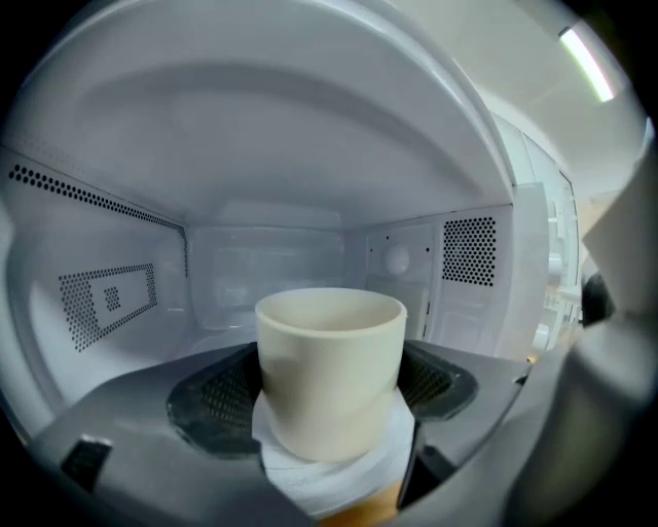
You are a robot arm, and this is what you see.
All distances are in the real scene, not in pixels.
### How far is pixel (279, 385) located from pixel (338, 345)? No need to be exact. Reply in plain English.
The distance is about 5 centimetres.

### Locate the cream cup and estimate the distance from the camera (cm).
(330, 360), 6 centimetres

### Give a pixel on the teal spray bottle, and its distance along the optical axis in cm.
I can't find the teal spray bottle in this picture.

